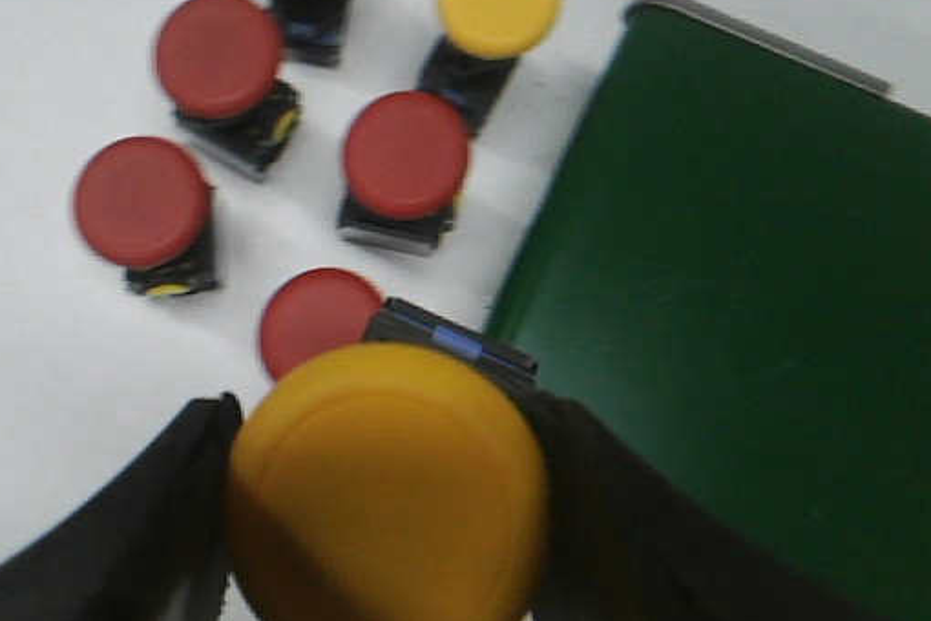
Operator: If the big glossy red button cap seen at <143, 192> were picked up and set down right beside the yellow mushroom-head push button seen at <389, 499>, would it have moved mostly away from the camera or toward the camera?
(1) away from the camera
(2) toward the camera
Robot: 2
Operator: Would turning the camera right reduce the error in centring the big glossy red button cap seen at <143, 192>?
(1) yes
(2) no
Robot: 2
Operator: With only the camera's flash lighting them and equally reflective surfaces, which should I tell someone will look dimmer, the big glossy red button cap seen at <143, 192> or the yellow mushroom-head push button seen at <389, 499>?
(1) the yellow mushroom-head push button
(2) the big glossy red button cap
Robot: 2
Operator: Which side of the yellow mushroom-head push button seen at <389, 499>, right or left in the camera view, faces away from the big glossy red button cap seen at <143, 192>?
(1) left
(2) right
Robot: 2
